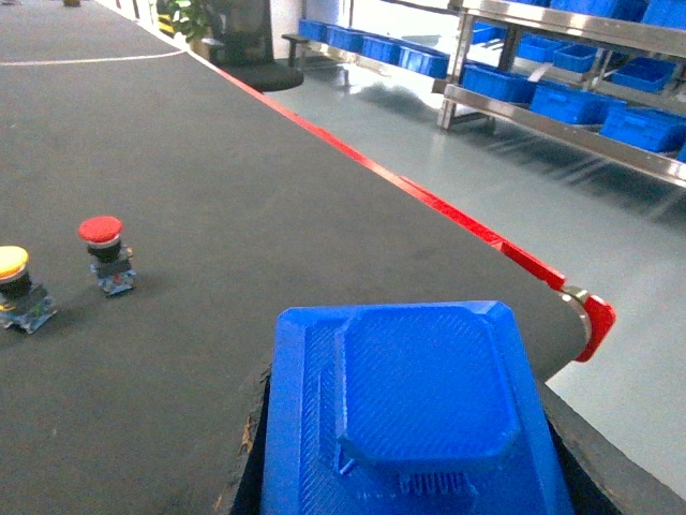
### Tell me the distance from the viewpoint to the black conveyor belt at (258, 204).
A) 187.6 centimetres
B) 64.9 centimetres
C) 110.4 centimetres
B) 64.9 centimetres

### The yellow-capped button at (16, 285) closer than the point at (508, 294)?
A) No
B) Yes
B) Yes

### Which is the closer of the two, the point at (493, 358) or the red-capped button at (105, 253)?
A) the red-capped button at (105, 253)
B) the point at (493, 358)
B) the point at (493, 358)

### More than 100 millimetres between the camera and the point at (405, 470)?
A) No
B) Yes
A) No

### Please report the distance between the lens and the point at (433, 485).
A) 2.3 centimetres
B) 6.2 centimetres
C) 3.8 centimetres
B) 6.2 centimetres

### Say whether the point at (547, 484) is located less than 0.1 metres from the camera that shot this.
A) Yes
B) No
A) Yes

